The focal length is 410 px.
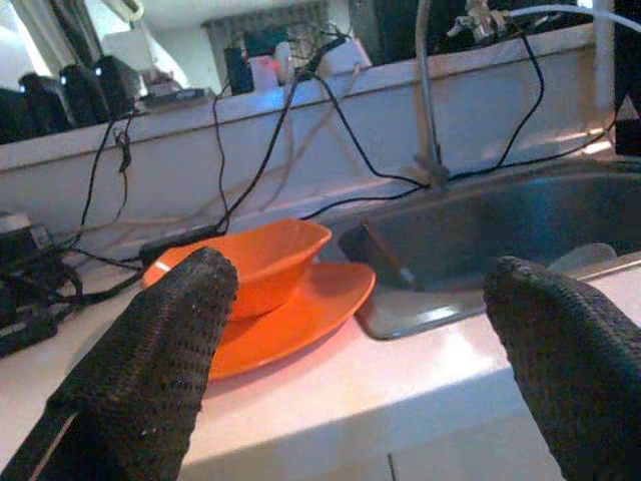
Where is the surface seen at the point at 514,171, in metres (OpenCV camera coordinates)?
(0.377, -0.138, 0.796)

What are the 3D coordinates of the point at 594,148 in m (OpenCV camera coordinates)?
(0.558, -0.192, 0.826)

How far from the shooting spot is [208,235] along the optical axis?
69.0cm

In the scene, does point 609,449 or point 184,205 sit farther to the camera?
point 184,205

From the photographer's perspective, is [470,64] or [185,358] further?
[470,64]

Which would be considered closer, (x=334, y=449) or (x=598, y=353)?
(x=598, y=353)

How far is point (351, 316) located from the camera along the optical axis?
1.210ft

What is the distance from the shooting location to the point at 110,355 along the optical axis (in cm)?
6.2

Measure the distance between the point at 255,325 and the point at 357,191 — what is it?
0.446 m

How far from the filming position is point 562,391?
2.76 inches

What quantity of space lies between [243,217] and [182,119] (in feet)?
0.649

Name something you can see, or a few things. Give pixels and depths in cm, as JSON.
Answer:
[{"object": "orange plate", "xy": [300, 310], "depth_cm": 39.7}]

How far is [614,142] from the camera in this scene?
28.03 inches

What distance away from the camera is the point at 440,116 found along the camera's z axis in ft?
2.554

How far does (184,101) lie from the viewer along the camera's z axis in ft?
2.106

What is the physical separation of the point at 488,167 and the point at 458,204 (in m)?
0.168

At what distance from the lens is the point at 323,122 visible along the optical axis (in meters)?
0.731

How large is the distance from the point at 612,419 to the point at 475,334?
0.262 meters
